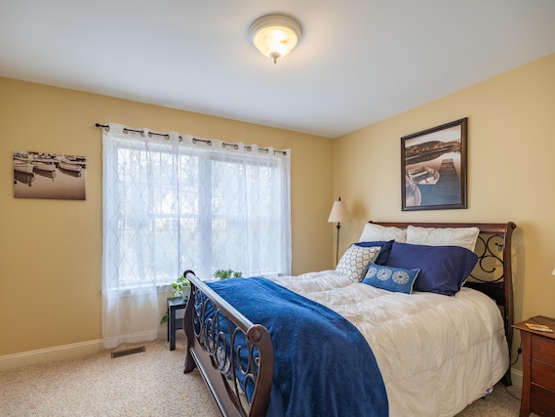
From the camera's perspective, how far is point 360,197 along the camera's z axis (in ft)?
12.6

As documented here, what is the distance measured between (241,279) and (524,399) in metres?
2.11

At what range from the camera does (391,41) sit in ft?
6.48

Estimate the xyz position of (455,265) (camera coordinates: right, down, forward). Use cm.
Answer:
(140, 45, 221)

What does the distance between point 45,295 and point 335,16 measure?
3.30 meters

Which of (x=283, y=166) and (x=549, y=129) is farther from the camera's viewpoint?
(x=283, y=166)

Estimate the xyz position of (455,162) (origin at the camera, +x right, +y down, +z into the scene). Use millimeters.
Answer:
(1736, -450, 2740)

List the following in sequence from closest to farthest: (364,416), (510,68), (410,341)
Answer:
(364,416) → (410,341) → (510,68)

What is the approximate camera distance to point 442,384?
64.4 inches

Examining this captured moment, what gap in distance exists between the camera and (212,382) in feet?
5.98

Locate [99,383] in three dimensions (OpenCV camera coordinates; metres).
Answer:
(-1.41, 1.39, 2.18)

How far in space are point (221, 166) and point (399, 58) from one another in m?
2.11

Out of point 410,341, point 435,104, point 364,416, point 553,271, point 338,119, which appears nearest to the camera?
point 364,416

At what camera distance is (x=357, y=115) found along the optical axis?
339 cm

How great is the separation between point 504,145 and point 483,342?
5.31 ft

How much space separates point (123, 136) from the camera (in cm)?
283

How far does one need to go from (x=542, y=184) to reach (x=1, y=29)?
4045mm

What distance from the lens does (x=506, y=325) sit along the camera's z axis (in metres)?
2.16

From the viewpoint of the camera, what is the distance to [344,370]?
1.24 metres

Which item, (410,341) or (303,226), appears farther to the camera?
(303,226)

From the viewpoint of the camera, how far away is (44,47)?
202 cm

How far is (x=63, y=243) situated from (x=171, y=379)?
5.31 feet

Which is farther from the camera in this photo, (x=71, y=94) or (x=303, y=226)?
(x=303, y=226)
